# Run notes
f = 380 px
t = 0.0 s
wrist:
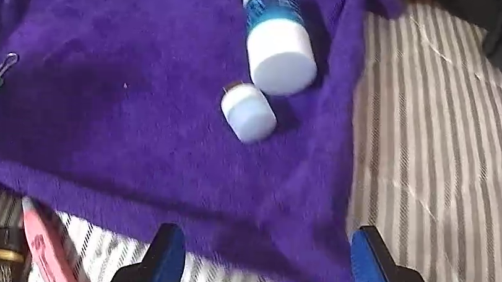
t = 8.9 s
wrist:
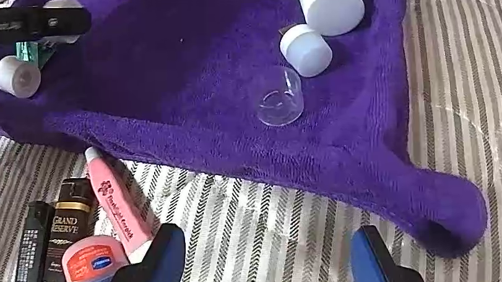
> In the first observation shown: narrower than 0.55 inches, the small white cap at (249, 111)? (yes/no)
no
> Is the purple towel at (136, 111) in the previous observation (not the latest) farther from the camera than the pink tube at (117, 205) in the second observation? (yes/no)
yes
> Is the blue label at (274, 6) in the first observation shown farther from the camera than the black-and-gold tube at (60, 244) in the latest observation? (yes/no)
yes
